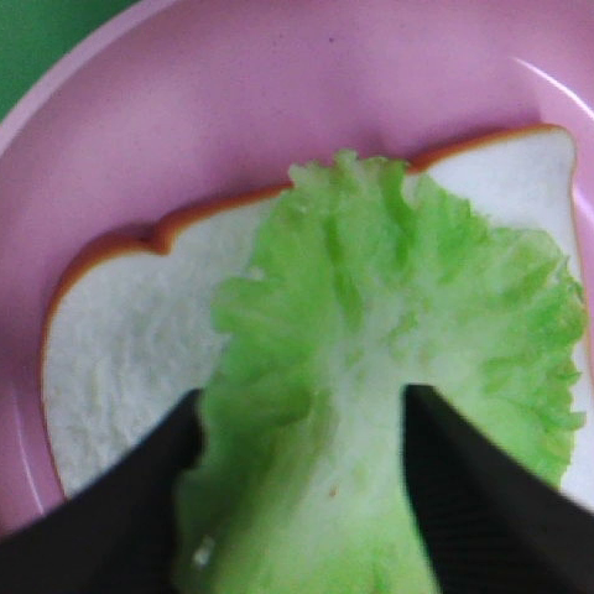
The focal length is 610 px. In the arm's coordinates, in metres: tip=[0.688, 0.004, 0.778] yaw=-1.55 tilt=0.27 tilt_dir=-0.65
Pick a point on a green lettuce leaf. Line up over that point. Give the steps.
Green lettuce leaf: at (376, 287)
Spot straight below the gripper: (302, 420)
Offset right in the image: about 0.020 m
Offset up in the image: about 0.025 m
Image right, in the arm's axes = (cos(yaw), sin(yaw)) = (cos(-1.55), sin(-1.55)) = (0.021, -1.000)
Image up, in the arm's axes = (-sin(yaw), cos(yaw)) = (1.000, 0.021)
Move = offset right * image right + offset up * image up = 0.020 * (0.021, -1.000) + 0.025 * (1.000, 0.021) = (0.025, -0.019) m
New position = tip + move = (0.688, 0.004) + (0.025, -0.019) = (0.713, -0.015) m
Distance to move = sqrt(0.025^2 + (-0.019)^2) = 0.031 m
Already lined up (within 0.02 m)? 0.031 >= 0.02, so no
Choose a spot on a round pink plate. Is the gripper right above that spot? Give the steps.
Round pink plate: at (192, 99)
Spot straight below the gripper: (302, 420)
Offset right in the image: about -0.021 m
Offset up in the image: about 0.065 m
Image right, in the arm's axes = (cos(yaw), sin(yaw)) = (cos(-1.55), sin(-1.55)) = (0.021, -1.000)
Image up, in the arm's axes = (-sin(yaw), cos(yaw)) = (1.000, 0.021)
Move = offset right * image right + offset up * image up = -0.021 * (0.021, -1.000) + 0.065 * (1.000, 0.021) = (0.065, 0.022) m
New position = tip + move = (0.688, 0.004) + (0.065, 0.022) = (0.753, 0.026) m
Distance to move = sqrt(0.065^2 + 0.022^2) = 0.069 m
Lined up (within 0.02 m)? 0.069 >= 0.02, so no
